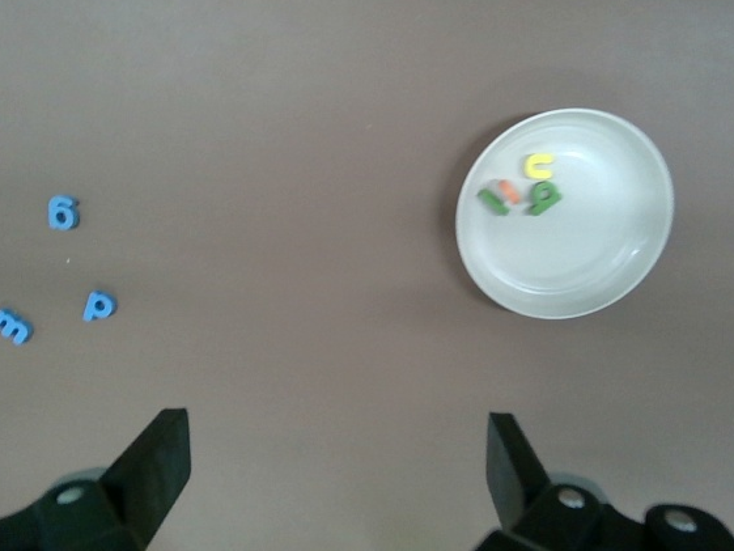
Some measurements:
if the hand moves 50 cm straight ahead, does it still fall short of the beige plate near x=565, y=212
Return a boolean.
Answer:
False
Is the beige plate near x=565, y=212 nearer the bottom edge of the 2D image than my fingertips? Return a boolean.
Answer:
False.
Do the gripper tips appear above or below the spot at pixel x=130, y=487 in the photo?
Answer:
Above.
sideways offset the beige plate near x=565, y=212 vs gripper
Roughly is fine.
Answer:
0.19 m to the right.
